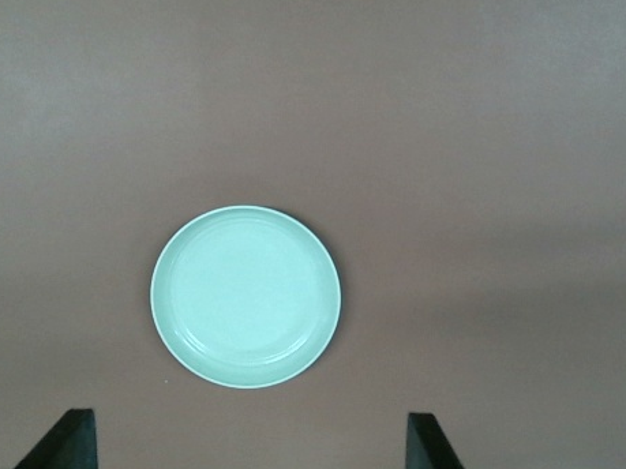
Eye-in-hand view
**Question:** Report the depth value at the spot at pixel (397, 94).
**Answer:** approximately 21.1 in

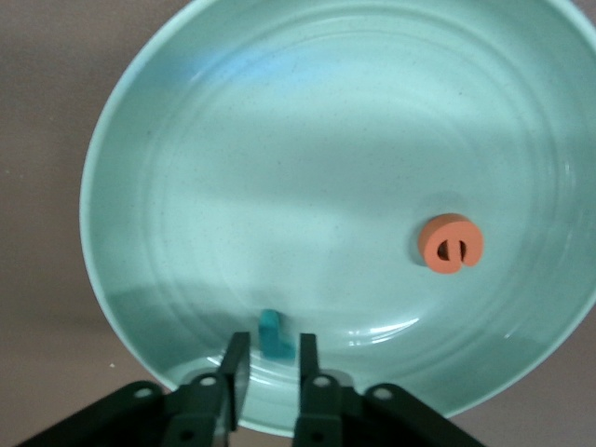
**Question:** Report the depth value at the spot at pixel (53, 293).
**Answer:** approximately 6.6 in

